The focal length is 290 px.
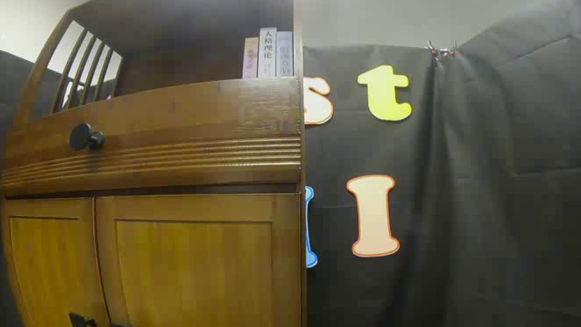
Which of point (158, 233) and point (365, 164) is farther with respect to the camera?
point (365, 164)

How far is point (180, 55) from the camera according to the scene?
754mm

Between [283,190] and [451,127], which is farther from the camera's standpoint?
[451,127]

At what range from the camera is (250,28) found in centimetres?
65.7

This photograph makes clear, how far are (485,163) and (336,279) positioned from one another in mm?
693

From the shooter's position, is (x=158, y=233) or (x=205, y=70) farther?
(x=205, y=70)

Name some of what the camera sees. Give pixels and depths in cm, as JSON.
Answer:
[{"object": "cabinet", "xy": [154, 243], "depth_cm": 30.9}]

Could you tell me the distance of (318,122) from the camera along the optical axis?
1.059m

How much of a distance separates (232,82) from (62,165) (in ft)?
0.965

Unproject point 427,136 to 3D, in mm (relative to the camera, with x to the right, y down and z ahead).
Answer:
(524, -140, 999)

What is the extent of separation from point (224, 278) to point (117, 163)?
22.2cm

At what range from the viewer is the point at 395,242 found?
0.923 metres

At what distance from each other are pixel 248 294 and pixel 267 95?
0.894ft

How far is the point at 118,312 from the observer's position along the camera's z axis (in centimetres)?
29.4

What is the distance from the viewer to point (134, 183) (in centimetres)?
31.9

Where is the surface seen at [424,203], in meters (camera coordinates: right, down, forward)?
(0.493, 0.148, 0.939)

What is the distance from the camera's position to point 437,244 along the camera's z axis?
33.23 inches

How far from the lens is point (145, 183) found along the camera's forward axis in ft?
1.044
